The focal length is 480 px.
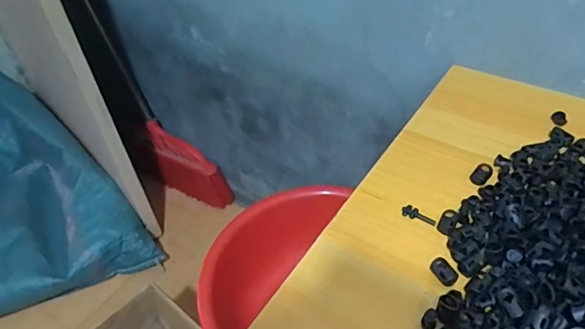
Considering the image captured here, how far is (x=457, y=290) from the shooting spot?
13.59 inches

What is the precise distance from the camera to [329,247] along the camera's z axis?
1.234 feet

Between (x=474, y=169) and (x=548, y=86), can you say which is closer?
(x=474, y=169)

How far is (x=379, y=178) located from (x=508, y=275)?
0.14m

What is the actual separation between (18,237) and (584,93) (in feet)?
3.17

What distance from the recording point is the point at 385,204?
409 millimetres

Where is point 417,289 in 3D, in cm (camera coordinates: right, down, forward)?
(9.1, 9.1, 35.0)

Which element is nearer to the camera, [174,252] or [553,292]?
[553,292]

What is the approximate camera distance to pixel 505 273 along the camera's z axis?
0.34 metres

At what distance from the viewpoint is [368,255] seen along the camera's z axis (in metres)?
0.37

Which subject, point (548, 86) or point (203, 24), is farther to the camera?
point (203, 24)

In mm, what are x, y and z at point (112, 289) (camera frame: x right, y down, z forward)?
(-351, 245, 937)

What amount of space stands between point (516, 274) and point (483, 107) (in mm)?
212

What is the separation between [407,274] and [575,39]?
29.4 cm

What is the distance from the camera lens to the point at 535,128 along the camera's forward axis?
460mm

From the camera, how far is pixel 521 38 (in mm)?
491

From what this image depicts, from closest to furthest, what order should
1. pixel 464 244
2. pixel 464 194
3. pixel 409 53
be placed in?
pixel 464 244
pixel 464 194
pixel 409 53

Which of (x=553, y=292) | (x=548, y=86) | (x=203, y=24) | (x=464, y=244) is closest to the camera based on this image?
(x=553, y=292)

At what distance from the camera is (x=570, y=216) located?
352 millimetres

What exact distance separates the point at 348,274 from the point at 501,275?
108 millimetres

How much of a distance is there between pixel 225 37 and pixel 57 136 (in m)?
0.51

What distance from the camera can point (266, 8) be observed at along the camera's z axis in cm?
67.4

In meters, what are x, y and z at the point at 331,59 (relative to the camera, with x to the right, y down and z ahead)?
(0.053, -0.143, 0.654)
